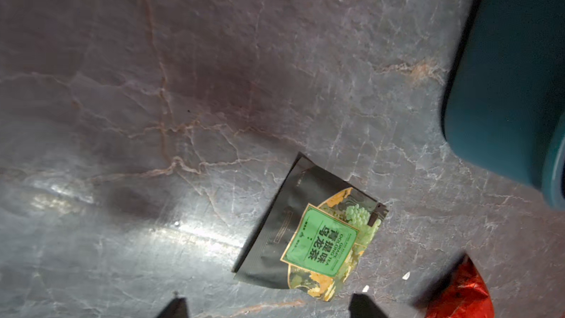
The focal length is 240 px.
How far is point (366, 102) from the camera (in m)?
0.140
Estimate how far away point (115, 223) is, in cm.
11.0
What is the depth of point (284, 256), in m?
0.148
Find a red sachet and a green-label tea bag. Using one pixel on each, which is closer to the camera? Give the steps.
Red sachet: at (459, 316), depth ≈ 21.9 cm
Green-label tea bag: at (322, 219), depth ≈ 15.3 cm
Compare the depths: 15.3 < 21.9
Closer: green-label tea bag
